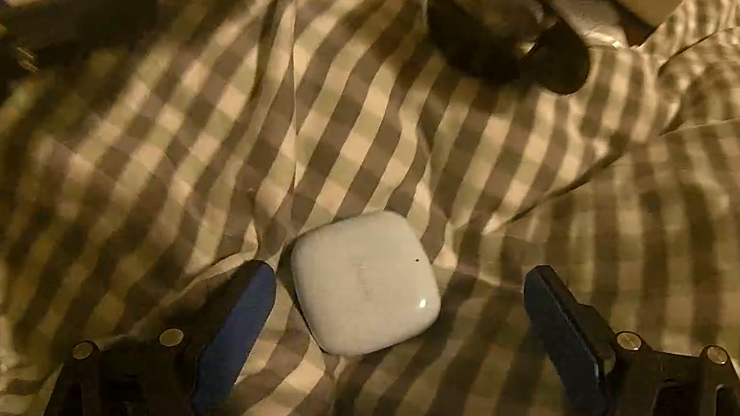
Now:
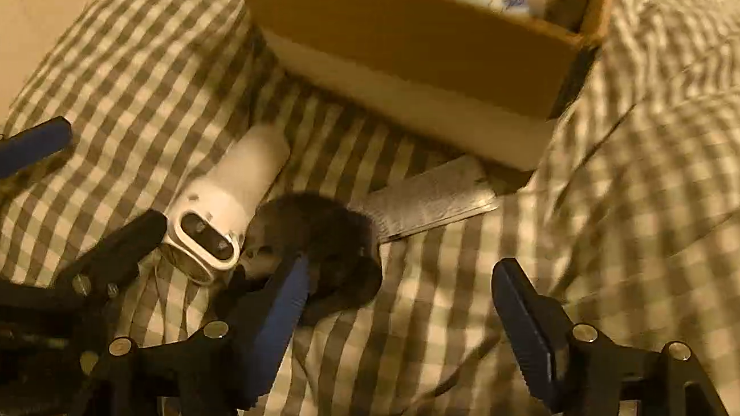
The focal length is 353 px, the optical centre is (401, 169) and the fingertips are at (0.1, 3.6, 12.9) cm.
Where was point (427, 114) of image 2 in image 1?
out of view
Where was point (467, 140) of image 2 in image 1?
out of view
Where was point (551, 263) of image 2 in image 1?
[664, 104]
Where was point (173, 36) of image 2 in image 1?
out of view
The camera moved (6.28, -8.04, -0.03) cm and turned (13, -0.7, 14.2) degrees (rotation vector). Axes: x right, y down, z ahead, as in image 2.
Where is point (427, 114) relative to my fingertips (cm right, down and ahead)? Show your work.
Same point in image 1: out of view, so can't triangulate
Depth by eye ~ 16.9 cm
Right of the camera = (x - centre x) * depth / focal length = (427 - 401) * 16.9 / 353 = 1.2 cm
Down from the camera = (y - centre y) * depth / focal length = (114 - 169) * 16.9 / 353 = -2.6 cm
From the fingertips = (right, down, depth) - fingertips = (1.2, -2.6, 16.9) - (0.1, 3.6, 12.9) = (1.1, -6.2, 4.0) cm
Between the fingers? no
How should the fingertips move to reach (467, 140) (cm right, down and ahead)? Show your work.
Same point in image 1: out of view, so can't triangulate
Depth by eye ~ 17.2 cm
Right of the camera = (x - centre x) * depth / focal length = (467 - 401) * 17.2 / 353 = 3.2 cm
Down from the camera = (y - centre y) * depth / focal length = (140 - 169) * 17.2 / 353 = -1.4 cm
From the fingertips = (right, down, depth) - fingertips = (3.2, -1.4, 17.2) - (0.1, 3.6, 12.9) = (3.1, -5.0, 4.3) cm
Between the fingers? no
